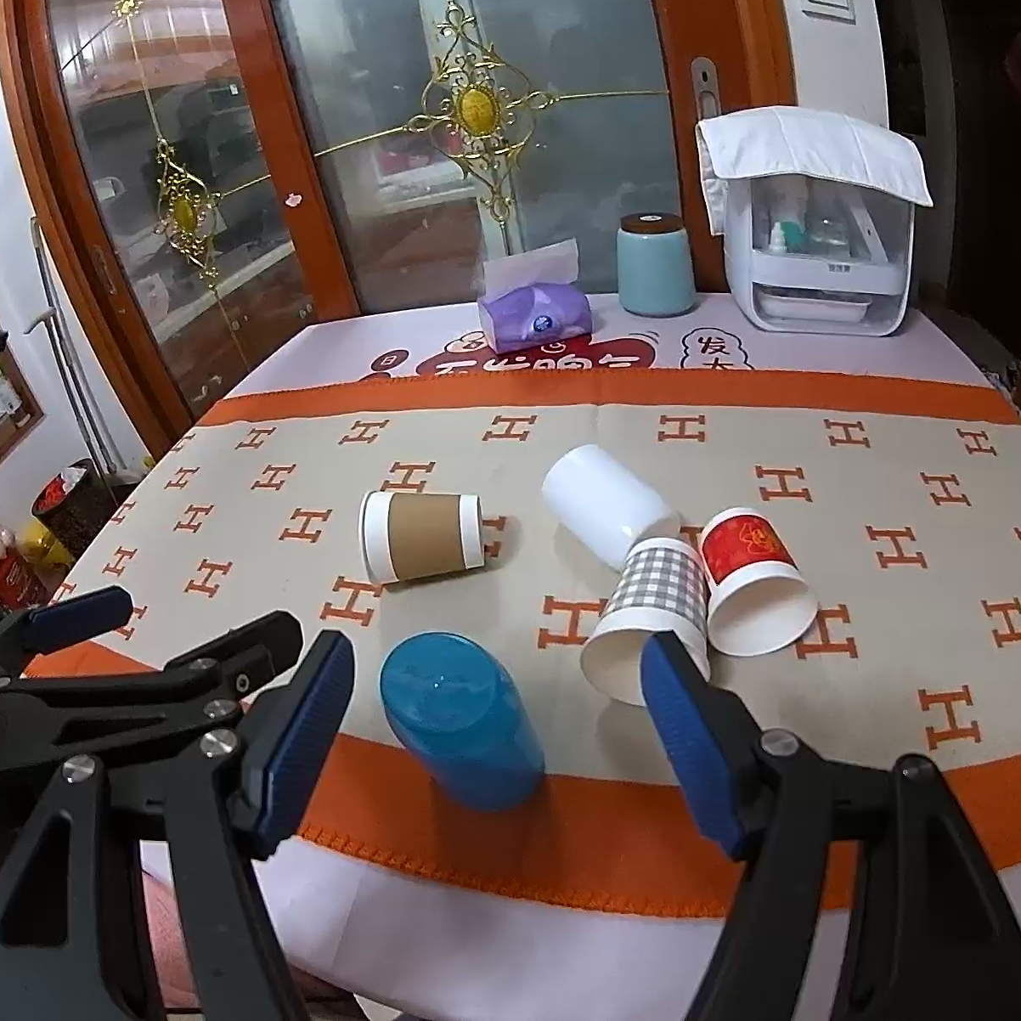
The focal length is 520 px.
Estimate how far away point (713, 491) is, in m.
0.407
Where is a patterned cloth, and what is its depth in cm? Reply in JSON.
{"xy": [920, 682], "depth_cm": 23.9}
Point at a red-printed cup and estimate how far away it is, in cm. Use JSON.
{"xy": [754, 584], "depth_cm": 25.8}
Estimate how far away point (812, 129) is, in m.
0.411
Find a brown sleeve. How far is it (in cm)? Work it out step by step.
Location: (420, 535)
Edge pixels: (422, 494), (428, 575)
Size in the image = sqrt((428 - 422)**2 + (575 - 494)**2) = 81 px
Actual size ~ 5.9 cm
Depth = focal length * actual size / size in the image = 520 * 5.9 / 81 = 37.9 cm
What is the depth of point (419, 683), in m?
0.218
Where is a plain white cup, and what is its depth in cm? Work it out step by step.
Location: (610, 505)
Edge pixels: (577, 537), (636, 476)
Size in the image = sqrt((636 - 577)**2 + (537 - 476)**2) = 85 px
Actual size ~ 6.1 cm
Depth = focal length * actual size / size in the image = 520 * 6.1 / 85 = 37.3 cm
